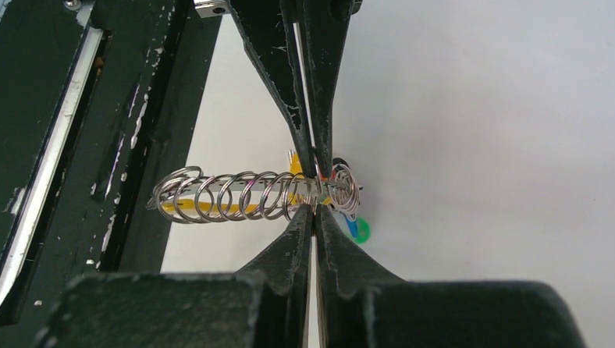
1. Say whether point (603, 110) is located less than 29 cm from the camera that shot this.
No
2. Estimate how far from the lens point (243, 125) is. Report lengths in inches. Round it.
Roughly 11 in
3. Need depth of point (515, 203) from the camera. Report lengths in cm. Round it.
Roughly 33 cm
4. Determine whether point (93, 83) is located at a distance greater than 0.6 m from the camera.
No
